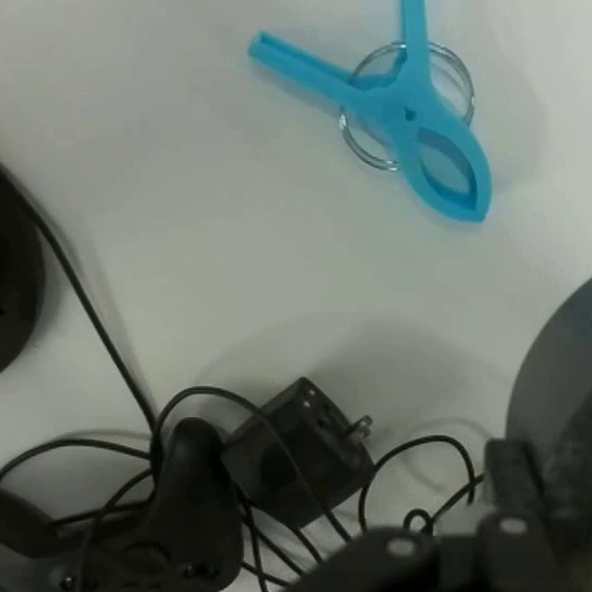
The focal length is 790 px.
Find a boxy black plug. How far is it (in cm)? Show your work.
Location: (296, 453)
Edge pixels: (246, 497), (347, 419)
Apparent span = √((347 - 246)² + (497 - 419)²) = 128 px
Physical span ≈ 6.7 cm
Distance = focal length × physical span / apparent span = 790 × 6.7 / 128 = 41.4 cm
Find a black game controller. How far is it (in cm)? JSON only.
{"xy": [140, 568], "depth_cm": 42.3}
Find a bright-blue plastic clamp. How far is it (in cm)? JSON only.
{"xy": [404, 107], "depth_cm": 32.7}
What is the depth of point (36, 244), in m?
0.354
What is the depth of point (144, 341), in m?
0.400
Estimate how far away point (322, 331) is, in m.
0.408
